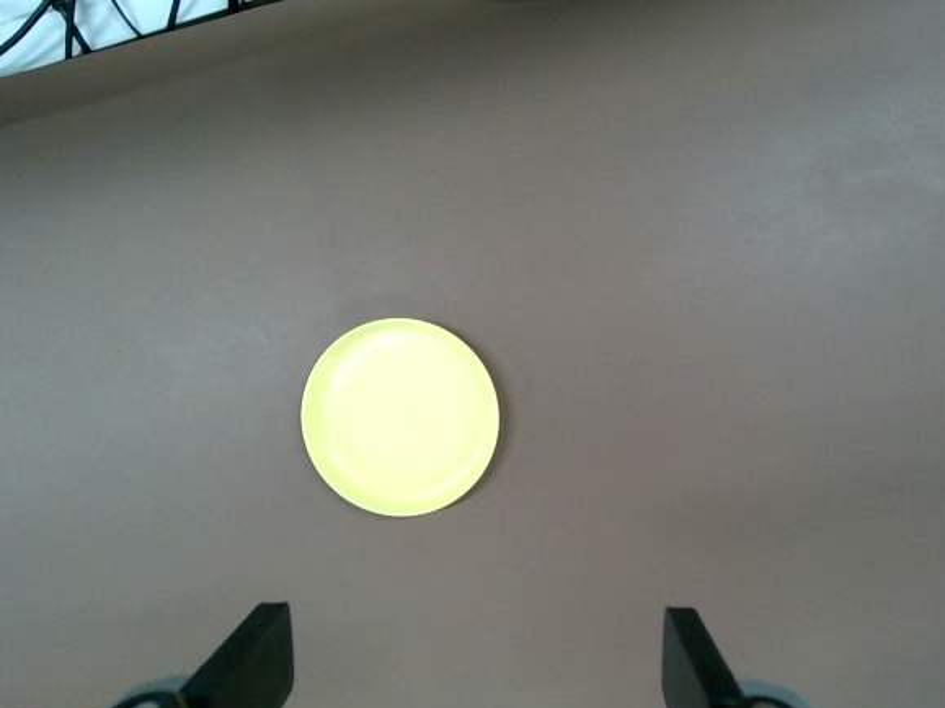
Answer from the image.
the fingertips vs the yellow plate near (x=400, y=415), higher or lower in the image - Lower
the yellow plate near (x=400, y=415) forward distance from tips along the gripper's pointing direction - 43 centimeters
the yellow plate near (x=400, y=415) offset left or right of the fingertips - Left by 10 centimeters
